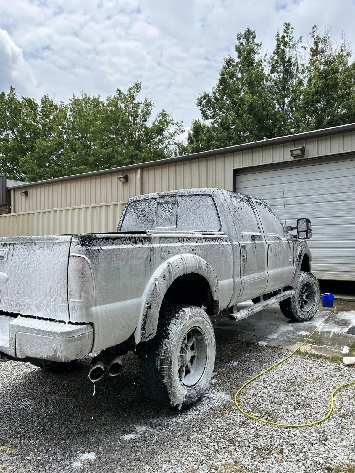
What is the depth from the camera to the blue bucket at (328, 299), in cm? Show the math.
Edge pixels: (327, 293), (327, 307)
Actual span across the line of sight ≈ 30.4 cm
Apparent span = 307 - 293 = 14 px
Focal length ≈ 330 px
Depth = focal length · actual span / apparent span = 330 · 30.4 / 14 = 716.6 cm
